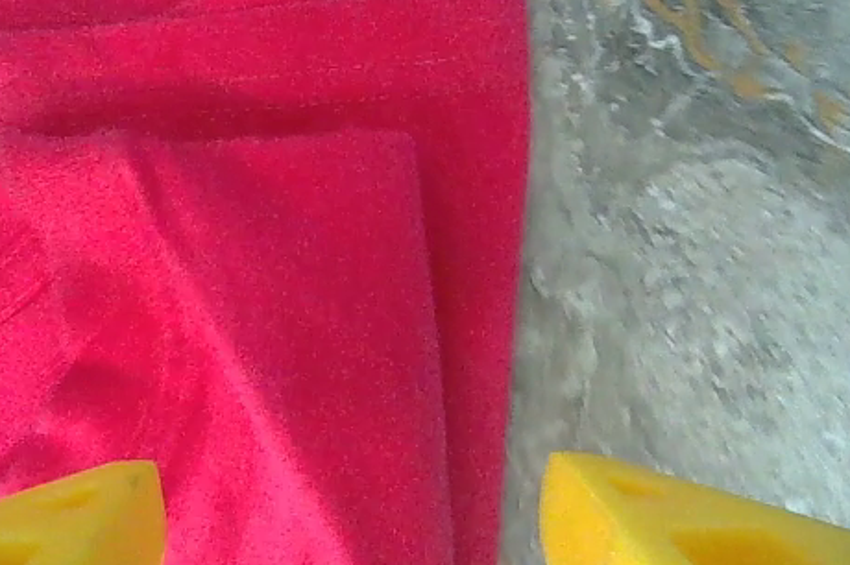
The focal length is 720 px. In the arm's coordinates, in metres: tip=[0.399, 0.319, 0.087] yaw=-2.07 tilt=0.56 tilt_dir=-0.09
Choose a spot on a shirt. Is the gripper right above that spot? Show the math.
Shirt: at (213, 237)
Spot straight below the gripper: (400, 431)
Gap right in the picture ≈ -0.032 m
Gap up in the picture ≈ 0.035 m
Picture right, in the arm's axes = (cos(yaw), sin(yaw)) = (cos(-2.07), sin(-2.07)) = (-0.479, -0.878)
Picture up, in the arm's axes = (-sin(yaw), cos(yaw)) = (0.878, -0.479)
Move = gap right × picture right + gap up × picture up = -0.032 × (-0.479, -0.878) + 0.035 × (0.878, -0.479) = (0.046, 0.011) m
New position = tip + move = (0.399, 0.319) + (0.046, 0.011) = (0.445, 0.330) m
Distance to move = √(0.046² + 0.011²) = 0.047 m
Lined up (within 0.02 m)? 0.047 ≥ 0.02, so no
